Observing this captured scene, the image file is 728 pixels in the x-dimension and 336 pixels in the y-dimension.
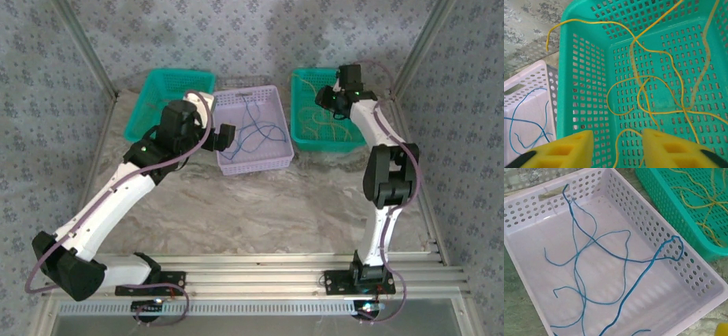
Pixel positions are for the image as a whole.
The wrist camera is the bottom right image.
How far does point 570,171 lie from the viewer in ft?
1.861

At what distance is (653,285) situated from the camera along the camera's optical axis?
0.446 m

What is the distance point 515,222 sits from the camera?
0.447 meters

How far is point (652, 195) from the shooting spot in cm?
52.0

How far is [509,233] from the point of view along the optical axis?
461mm

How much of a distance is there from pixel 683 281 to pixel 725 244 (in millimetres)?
138

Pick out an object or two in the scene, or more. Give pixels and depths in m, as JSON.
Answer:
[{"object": "lilac basket", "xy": [696, 283], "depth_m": 0.423}]

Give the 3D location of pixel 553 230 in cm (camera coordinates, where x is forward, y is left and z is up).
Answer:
(48.3, 12.9, 4.3)

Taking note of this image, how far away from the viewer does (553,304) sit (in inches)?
15.84

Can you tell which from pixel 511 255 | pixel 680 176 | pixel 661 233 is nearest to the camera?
pixel 511 255

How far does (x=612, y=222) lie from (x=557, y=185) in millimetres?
137

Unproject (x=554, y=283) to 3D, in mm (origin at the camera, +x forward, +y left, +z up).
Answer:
(423, 109, -55)

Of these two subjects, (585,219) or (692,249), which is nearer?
(692,249)

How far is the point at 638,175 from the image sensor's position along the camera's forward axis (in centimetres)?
56.0

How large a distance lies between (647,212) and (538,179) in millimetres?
270

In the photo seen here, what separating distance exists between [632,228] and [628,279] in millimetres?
118

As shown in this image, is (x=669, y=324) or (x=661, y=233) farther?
(x=661, y=233)

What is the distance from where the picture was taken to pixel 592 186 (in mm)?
504
